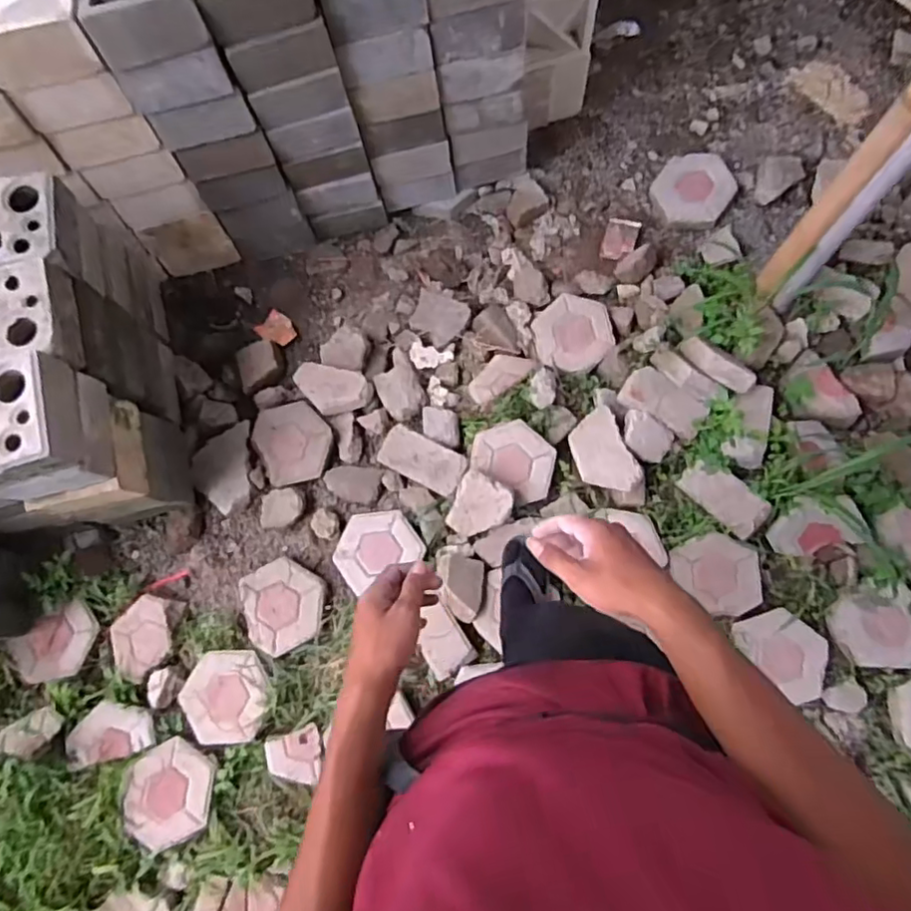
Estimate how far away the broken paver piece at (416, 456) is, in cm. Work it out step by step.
Edge pixels: (383, 440), (461, 479)
Actual size ≈ 21.7 cm
Apparent size = √((461 − 383)² + (479 − 440)²) = 87 px
Focal length ≈ 610 px
Depth = focal length × actual size / apparent size = 610 × 21.7 / 87 = 152.1 cm
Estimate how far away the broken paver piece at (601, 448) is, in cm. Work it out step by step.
Edge pixels: (591, 411), (633, 490)
Actual size ≈ 22.2 cm
Apparent size = √((633 − 591)² + (490 − 411)²) = 89 px
Depth = focal length × actual size / apparent size = 610 × 22.2 / 89 = 152.2 cm
